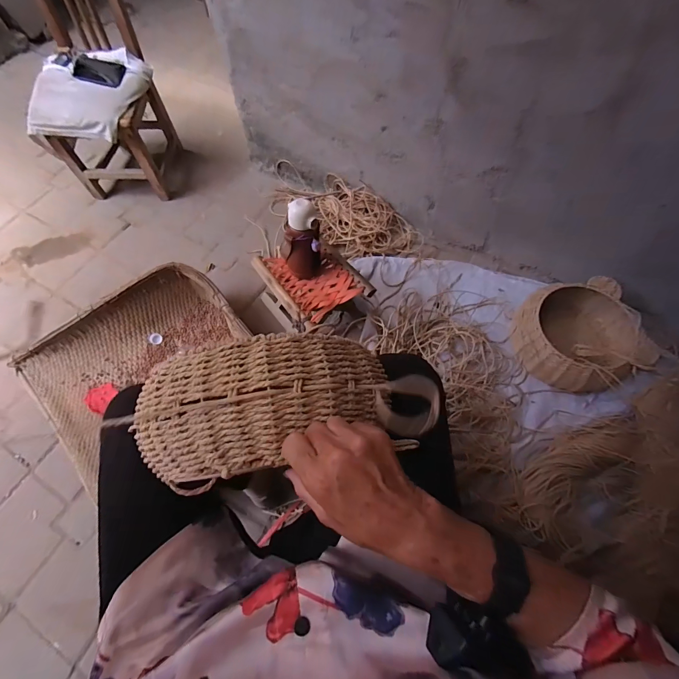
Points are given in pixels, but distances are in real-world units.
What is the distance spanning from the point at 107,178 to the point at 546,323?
1.741 metres

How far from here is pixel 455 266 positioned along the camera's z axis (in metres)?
1.187

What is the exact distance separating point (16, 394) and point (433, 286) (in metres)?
1.296

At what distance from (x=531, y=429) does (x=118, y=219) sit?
1.607 metres

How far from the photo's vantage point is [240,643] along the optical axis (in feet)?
0.874

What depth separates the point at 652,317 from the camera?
3.924ft

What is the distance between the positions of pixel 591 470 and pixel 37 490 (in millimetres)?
1384

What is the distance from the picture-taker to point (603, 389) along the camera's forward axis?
92.2 centimetres

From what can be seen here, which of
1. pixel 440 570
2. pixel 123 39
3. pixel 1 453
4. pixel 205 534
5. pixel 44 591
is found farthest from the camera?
pixel 123 39

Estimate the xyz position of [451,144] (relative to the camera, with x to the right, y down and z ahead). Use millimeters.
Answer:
(317, -552, 958)

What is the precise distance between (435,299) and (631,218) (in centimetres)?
55.2

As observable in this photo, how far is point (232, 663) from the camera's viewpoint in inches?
10.28

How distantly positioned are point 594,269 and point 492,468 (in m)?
0.708

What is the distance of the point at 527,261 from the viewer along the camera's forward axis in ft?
3.854

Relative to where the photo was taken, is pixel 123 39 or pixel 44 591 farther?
pixel 123 39

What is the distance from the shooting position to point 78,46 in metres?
1.157

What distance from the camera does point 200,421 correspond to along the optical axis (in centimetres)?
30.5

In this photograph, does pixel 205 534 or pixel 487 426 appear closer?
pixel 205 534

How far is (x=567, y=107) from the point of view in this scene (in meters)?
0.766

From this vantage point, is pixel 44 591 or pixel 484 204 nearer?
pixel 44 591

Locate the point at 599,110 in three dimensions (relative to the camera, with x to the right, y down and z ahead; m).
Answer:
(0.613, -0.542, 0.800)

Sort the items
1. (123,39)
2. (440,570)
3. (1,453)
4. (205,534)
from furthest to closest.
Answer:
(123,39)
(1,453)
(205,534)
(440,570)

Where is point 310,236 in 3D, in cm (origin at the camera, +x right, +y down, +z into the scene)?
(-7.1, -25.2, 82.9)
